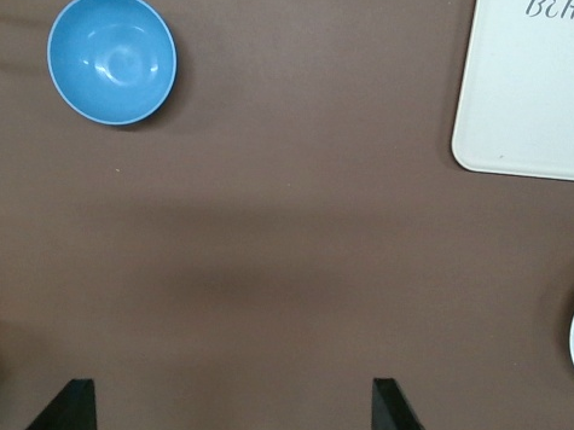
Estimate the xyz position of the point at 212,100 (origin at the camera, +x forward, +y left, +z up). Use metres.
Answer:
(0.545, 0.088, 0.134)

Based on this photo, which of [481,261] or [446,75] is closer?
[446,75]

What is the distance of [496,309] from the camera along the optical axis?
2.039ft

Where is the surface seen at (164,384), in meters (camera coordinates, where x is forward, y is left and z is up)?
(0.626, 0.166, -0.230)

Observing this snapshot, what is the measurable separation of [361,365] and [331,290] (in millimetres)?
116

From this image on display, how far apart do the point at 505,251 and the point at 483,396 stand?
20.7cm

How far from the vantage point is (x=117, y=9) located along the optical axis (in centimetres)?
48.7

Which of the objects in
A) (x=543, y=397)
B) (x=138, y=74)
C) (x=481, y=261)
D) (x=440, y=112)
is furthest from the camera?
(x=543, y=397)

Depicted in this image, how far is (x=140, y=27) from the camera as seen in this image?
502mm

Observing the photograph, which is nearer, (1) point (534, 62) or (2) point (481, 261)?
(1) point (534, 62)

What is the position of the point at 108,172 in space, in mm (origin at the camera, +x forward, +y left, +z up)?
(558, 218, 52)

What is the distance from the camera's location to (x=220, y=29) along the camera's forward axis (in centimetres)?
52.7

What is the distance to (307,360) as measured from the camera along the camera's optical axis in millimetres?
627

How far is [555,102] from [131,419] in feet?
2.23

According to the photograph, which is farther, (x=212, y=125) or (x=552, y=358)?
(x=552, y=358)

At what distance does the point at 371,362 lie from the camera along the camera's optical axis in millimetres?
631

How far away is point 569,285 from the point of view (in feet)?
2.03

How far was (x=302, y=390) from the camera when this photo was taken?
636mm

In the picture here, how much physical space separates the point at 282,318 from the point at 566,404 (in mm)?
411

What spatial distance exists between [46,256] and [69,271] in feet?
0.11

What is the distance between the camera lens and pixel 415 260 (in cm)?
60.1

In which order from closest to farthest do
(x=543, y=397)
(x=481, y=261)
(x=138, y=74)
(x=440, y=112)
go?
(x=138, y=74), (x=440, y=112), (x=481, y=261), (x=543, y=397)

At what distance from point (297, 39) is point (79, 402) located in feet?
1.57
